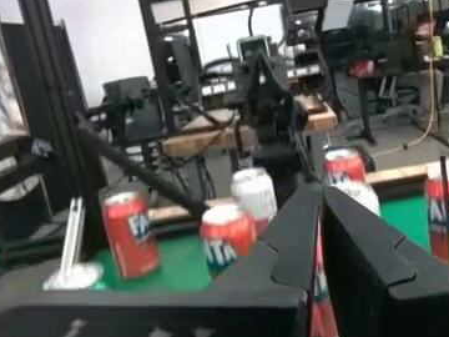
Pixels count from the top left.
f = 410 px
Along the gripper's pointing direction, how far is the fingertip plane from the red cola can at [344, 165]? Report lengths in inches. Roughly is fine. Number only. 13
Determine whether the red cola can at [344, 165] is positioned to the right of the gripper in the frame. Yes.
